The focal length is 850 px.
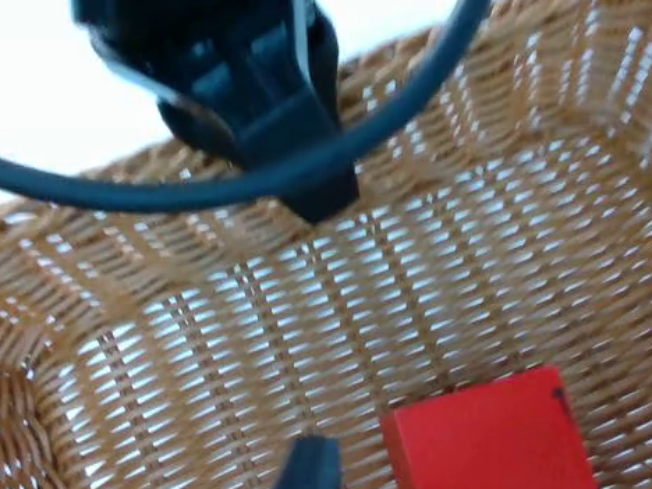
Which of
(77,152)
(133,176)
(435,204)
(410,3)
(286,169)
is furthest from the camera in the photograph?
(410,3)

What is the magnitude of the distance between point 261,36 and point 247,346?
0.780 ft

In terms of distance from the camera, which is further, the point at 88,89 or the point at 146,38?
the point at 88,89

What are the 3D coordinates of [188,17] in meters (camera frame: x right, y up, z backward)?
(-0.036, 0.060, -0.227)

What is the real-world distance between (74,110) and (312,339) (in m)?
0.262

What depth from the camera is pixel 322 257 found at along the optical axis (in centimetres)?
45.9

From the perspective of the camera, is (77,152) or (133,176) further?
(77,152)

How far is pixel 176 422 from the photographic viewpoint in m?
0.426

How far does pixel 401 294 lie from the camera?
0.450 meters

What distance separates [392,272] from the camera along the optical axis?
1.490 ft

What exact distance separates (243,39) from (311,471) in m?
0.154

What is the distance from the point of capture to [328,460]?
0.106m

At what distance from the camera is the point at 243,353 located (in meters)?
0.440

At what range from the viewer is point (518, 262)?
1.492 ft

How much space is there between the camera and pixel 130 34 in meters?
0.221

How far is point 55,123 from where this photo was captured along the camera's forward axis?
584 mm

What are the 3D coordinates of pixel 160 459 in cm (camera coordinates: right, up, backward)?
(-8.2, -10.6, -41.8)

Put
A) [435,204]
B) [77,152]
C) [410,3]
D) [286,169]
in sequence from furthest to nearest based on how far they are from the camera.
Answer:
1. [410,3]
2. [77,152]
3. [435,204]
4. [286,169]

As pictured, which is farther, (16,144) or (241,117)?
(16,144)

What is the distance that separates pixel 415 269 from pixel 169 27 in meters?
0.256

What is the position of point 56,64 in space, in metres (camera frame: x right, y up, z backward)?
(-0.190, 0.127, -0.605)

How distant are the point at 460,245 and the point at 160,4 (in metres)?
0.272

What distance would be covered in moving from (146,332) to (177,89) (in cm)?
24.2
